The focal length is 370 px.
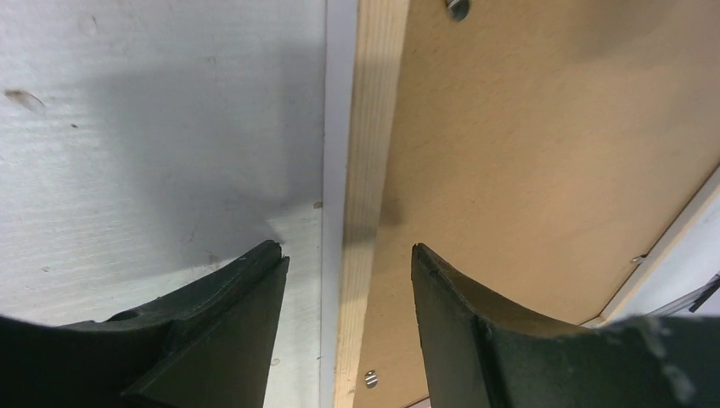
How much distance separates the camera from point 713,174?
0.949ft

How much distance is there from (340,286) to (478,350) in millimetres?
103

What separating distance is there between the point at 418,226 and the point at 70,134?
13.3cm

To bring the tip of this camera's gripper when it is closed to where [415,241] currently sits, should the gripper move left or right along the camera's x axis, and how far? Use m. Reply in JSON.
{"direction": "right", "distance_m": 0.033}

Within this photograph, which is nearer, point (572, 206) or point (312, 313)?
point (312, 313)

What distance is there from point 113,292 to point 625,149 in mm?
266

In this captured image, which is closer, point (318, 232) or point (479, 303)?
point (479, 303)

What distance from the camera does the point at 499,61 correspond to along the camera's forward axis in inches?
5.31

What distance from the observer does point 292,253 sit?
15.9cm

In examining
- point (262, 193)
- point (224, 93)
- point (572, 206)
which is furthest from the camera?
point (572, 206)

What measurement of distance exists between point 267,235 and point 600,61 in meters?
0.161

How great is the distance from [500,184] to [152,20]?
0.510 ft

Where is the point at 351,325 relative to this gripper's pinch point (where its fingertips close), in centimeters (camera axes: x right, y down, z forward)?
(0.2, 4.2, 3.6)

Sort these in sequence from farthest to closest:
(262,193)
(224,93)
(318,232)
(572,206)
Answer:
(572,206) > (318,232) > (262,193) > (224,93)

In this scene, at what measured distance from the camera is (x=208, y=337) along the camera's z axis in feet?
0.247

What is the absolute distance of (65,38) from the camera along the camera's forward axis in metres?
0.085

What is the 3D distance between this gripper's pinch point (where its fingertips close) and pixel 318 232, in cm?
1.6

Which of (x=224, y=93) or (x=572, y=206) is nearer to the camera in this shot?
(x=224, y=93)

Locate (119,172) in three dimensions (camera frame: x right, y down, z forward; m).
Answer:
(-0.071, -0.011, 0.108)

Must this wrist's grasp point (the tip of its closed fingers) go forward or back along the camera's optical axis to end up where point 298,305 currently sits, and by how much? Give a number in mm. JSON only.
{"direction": "forward", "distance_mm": 34}

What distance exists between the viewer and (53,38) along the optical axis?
84 mm

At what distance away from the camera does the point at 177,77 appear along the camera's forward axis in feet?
0.328

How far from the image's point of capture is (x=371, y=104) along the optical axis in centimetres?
10.9

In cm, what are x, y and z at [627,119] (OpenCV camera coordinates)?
(14.5, -4.8, 19.5)

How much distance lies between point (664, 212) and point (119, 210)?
0.373 m

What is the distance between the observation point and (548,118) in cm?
16.7

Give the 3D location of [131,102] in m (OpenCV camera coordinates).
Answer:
(-0.061, -0.029, 0.098)
